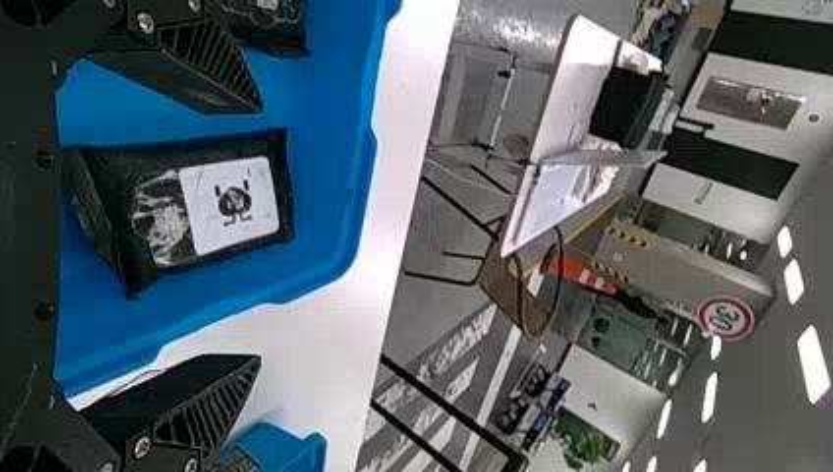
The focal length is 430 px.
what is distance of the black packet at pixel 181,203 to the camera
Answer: Roughly 0.254 m from the viewpoint.
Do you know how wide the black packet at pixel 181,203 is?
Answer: roughly 0.078 m
